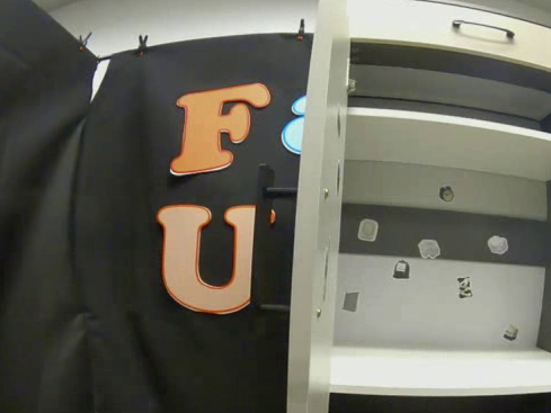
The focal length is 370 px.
<question>Which is closest to the camera between the spot at pixel [247, 28] and the spot at pixel [134, 366]?</question>
<answer>The spot at pixel [134, 366].</answer>
<question>What's the distance from my viewpoint to the spot at pixel [451, 211]? Report lengths in centimeters.</question>
<answer>69.5 centimeters.</answer>
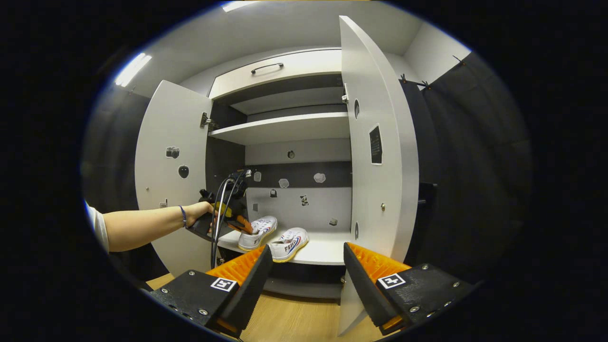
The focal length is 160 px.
<question>Which is closest to the camera between the spot at pixel [267, 71] and the spot at pixel [204, 210]?</question>
<answer>The spot at pixel [204, 210].</answer>
<question>What's the distance from my viewpoint to the spot at pixel [261, 141]? Report lengths in centimeters.</question>
<answer>62.8 centimeters.</answer>
